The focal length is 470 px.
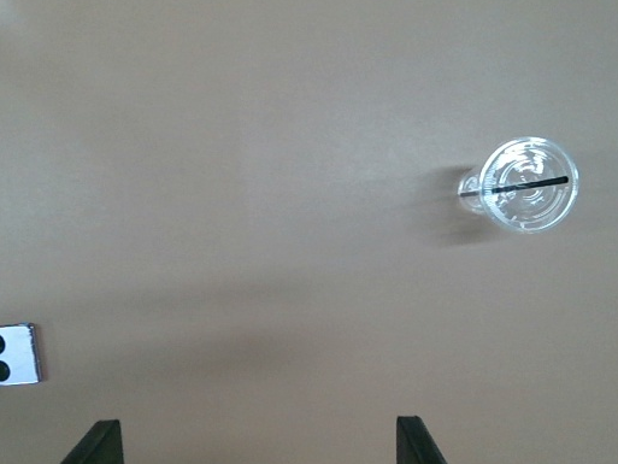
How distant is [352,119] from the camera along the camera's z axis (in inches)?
24.48

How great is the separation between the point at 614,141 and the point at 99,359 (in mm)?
755

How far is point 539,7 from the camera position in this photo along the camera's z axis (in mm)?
606

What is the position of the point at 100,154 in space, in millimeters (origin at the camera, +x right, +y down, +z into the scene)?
(-287, -106, 636)

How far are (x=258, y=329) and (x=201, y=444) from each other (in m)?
0.191

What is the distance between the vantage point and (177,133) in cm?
63.0

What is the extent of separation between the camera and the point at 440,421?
25.08 inches

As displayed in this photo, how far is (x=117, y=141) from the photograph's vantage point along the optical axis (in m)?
0.634

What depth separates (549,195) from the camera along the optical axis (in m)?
0.481

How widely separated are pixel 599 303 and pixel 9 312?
0.821 meters

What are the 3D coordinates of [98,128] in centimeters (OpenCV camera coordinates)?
(-28.9, -14.2, 63.4)

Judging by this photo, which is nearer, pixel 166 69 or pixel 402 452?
pixel 402 452

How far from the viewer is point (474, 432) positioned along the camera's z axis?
2.087ft

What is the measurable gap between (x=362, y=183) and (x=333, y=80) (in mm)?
140

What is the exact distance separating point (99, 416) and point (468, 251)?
1.880ft

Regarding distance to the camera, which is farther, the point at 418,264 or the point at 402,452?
the point at 418,264

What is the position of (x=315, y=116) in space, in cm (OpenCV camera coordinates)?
(0.7, -15.2, 62.3)

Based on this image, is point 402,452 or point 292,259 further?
point 292,259

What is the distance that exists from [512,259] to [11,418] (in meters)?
0.754

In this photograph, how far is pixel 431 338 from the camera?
0.632m

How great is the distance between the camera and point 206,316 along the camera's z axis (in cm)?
64.2
